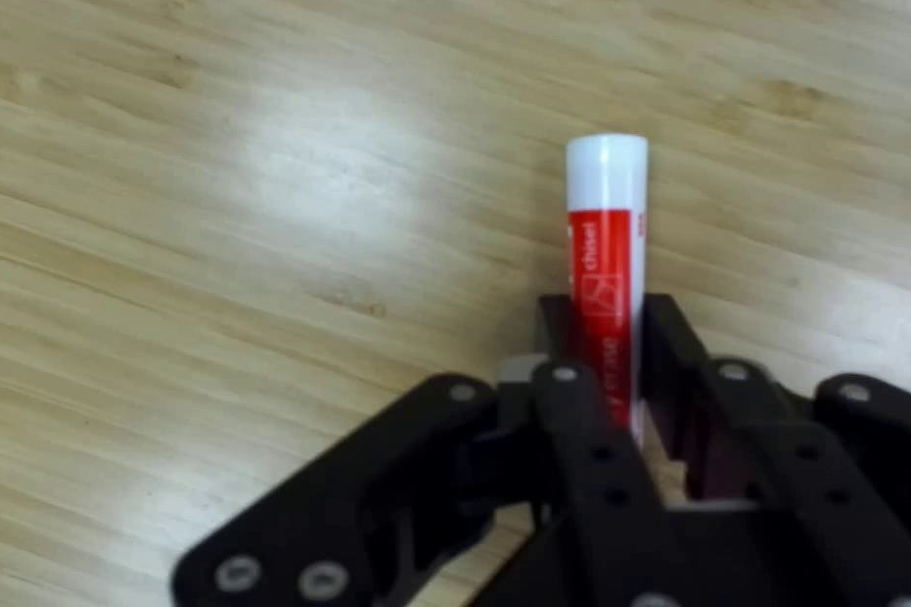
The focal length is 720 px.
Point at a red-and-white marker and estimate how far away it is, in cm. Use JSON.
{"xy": [604, 245], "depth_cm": 15.7}
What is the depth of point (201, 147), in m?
0.178
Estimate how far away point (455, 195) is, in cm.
17.7
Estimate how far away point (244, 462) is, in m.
0.178
